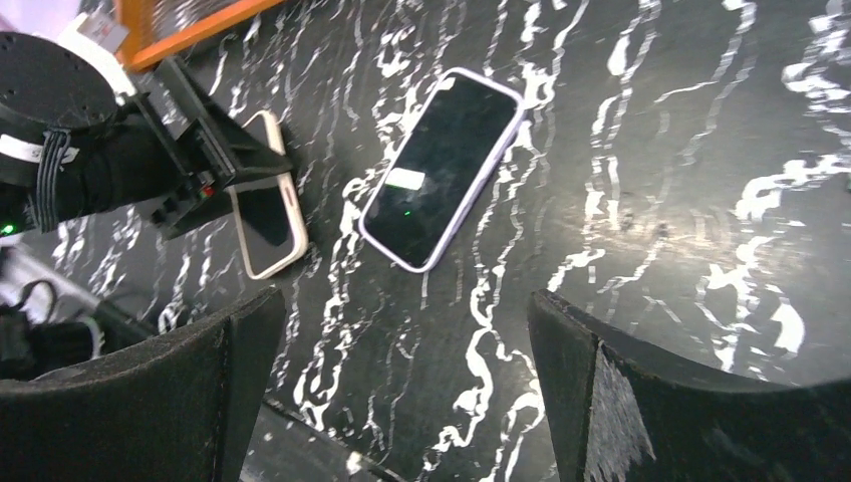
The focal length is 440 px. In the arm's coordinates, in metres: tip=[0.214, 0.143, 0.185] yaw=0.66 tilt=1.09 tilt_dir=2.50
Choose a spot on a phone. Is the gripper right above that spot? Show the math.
Phone: at (459, 138)
Going straight down, the gripper lands at: (527, 302)
Offset right in the picture ≈ -0.043 m
Offset up in the picture ≈ 0.123 m
Picture right, in the arm's axes = (cos(yaw), sin(yaw)) = (cos(0.66), sin(0.66)) = (0.790, 0.613)
Picture up, in the arm's axes = (-sin(yaw), cos(yaw)) = (-0.613, 0.790)
Move = offset right * picture right + offset up * picture up = -0.043 * (0.790, 0.613) + 0.123 * (-0.613, 0.790) = (-0.109, 0.071) m
Target = tip + move = (0.214, 0.143) + (-0.109, 0.071) = (0.105, 0.214) m
Length of the move = sqrt((-0.109)^2 + 0.071^2) = 0.130 m
Lined up (within 0.02 m)? 0.130 >= 0.02, so no
